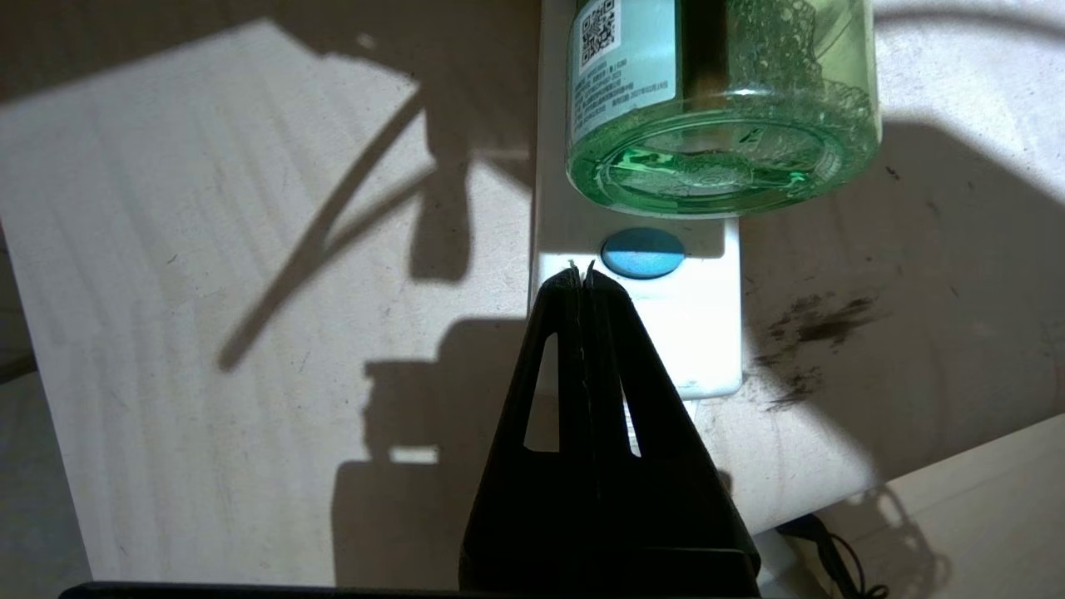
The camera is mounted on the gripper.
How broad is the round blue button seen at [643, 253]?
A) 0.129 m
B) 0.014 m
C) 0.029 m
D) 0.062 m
B)
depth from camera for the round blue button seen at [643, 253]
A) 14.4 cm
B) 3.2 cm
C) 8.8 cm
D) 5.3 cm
A)
